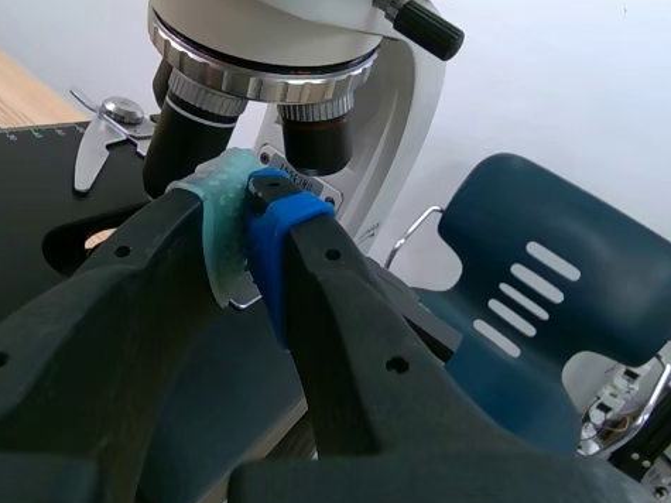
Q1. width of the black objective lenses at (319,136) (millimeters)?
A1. From the image, the width of the black objective lenses at (319,136) is estimated at 20 millimeters.

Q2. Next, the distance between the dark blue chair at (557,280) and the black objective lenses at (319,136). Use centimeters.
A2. The Euclidean distance from the dark blue chair at (557,280) to the black objective lenses at (319,136) measures 104.1 centimeters.

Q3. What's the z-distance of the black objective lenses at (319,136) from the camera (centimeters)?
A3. In camera coordinates, the black objective lenses at (319,136) has a depth of 16.3 centimeters.

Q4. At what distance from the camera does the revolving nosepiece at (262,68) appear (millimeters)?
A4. The camera is separated from the revolving nosepiece at (262,68) by 139 millimeters.

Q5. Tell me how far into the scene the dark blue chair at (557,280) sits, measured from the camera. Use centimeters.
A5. From where the picture was taken, the dark blue chair at (557,280) is about 105.6 centimeters away.

